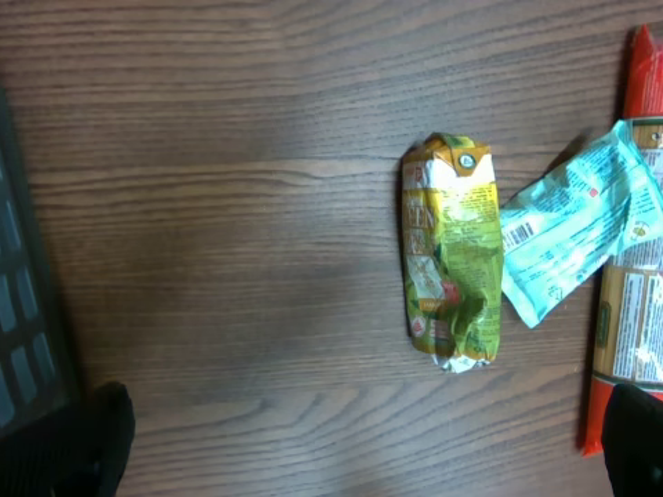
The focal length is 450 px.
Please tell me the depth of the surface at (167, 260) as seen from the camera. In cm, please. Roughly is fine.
around 30 centimetres
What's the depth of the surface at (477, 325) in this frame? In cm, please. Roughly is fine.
around 26 centimetres
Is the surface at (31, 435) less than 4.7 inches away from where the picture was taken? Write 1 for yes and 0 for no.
1
